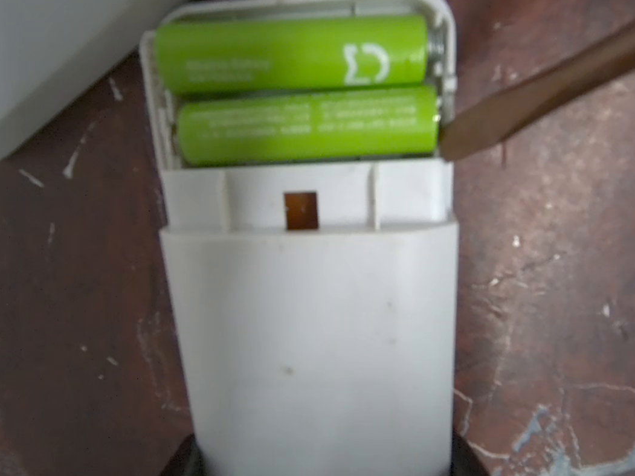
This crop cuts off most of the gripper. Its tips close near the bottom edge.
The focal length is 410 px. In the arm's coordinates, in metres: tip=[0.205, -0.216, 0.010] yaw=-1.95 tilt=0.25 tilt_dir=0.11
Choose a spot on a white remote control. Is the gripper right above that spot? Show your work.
White remote control: pixel (306, 337)
Where the gripper would land: (329, 463)
Gap right in the picture ≈ -0.003 m
Gap up in the picture ≈ 0.037 m
Picture right, in the arm's axes = (cos(yaw), sin(yaw)) = (cos(-1.95), sin(-1.95)) = (-0.370, -0.929)
Picture up, in the arm's axes = (-sin(yaw), cos(yaw)) = (0.929, -0.370)
Move = gap right * picture right + gap up * picture up = -0.003 * (-0.370, -0.929) + 0.037 * (0.929, -0.370) = (0.035, -0.011) m
Target = tip + move = (0.205, -0.216) + (0.035, -0.011) = (0.240, -0.227) m
Distance to move = sqrt(0.035^2 + (-0.011)^2) = 0.037 m
Lined up (within 0.02 m)? 0.037 >= 0.02, so no
